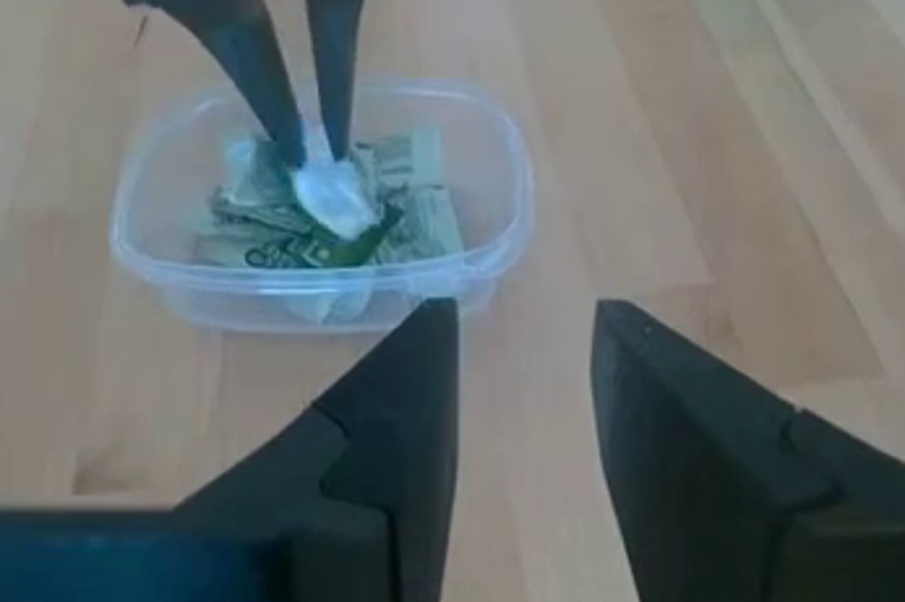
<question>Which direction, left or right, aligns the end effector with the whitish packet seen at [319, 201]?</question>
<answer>Left, as far as I can tell.</answer>
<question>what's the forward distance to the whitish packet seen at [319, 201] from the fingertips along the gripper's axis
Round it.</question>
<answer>Looks like 19 cm.</answer>
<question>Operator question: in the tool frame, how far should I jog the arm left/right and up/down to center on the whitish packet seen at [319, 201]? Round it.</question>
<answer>You'd move 5 cm to the left and 5 cm down.</answer>
